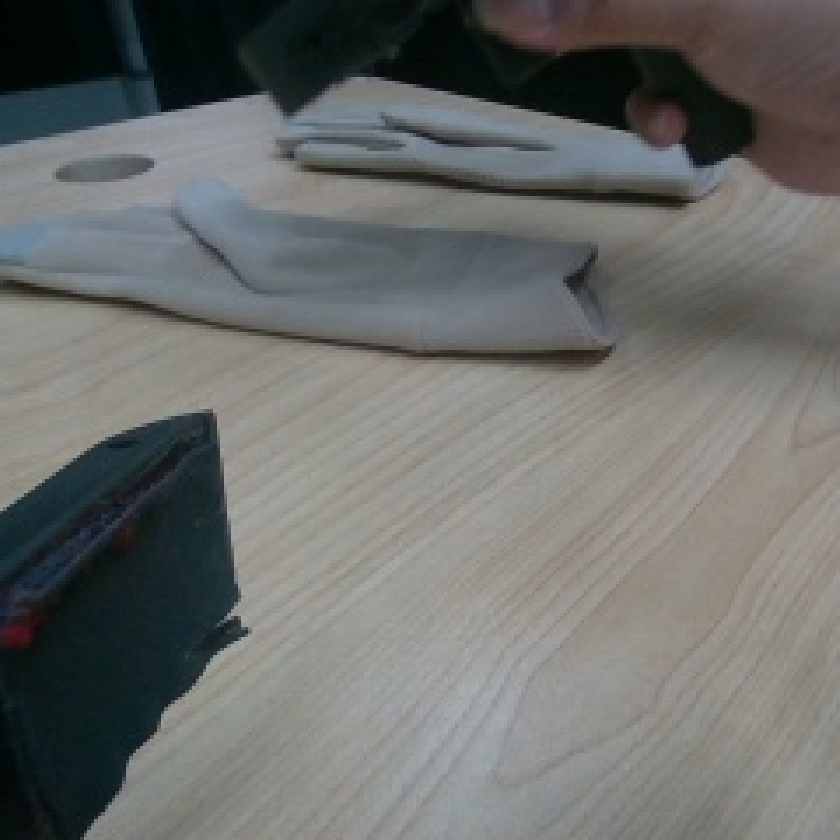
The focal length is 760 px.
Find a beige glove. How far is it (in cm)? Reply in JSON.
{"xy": [414, 288], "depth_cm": 26.8}
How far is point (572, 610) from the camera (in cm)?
16.8
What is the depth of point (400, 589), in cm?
17.2
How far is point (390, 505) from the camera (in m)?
0.20
